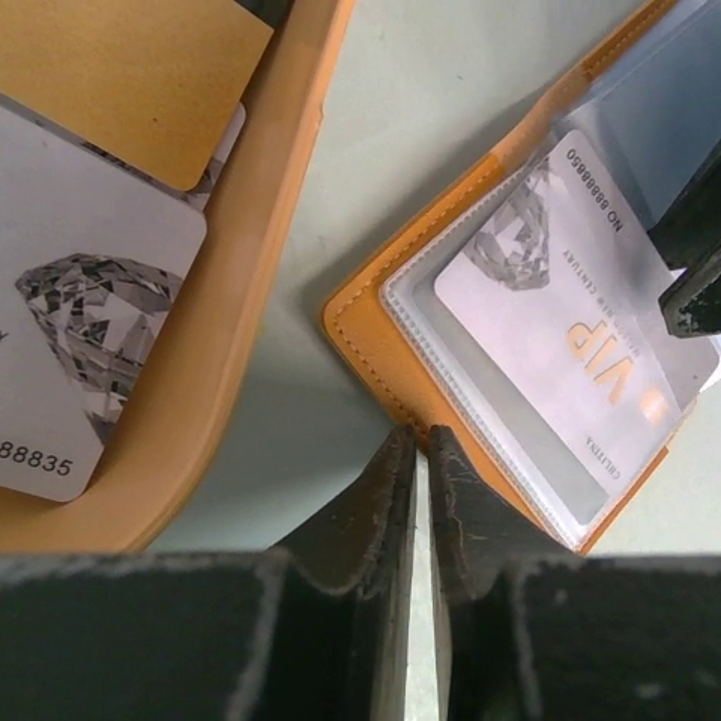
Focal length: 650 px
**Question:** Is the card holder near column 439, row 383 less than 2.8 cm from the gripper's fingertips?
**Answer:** yes

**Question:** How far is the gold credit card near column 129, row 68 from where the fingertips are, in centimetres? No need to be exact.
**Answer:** That's about 9 cm.

